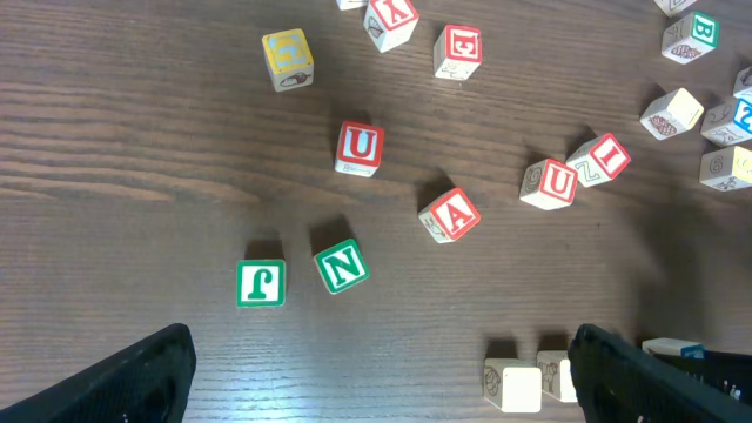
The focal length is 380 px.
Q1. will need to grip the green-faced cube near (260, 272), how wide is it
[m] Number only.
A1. 0.031

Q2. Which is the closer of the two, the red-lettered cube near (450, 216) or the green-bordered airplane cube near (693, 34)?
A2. red-lettered cube

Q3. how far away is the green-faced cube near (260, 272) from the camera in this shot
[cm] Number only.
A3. 24.9

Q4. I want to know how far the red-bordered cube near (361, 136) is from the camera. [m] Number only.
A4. 0.275

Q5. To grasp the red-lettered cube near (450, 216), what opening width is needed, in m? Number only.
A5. 0.037

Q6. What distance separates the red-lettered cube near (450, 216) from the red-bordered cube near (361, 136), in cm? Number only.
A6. 8.7

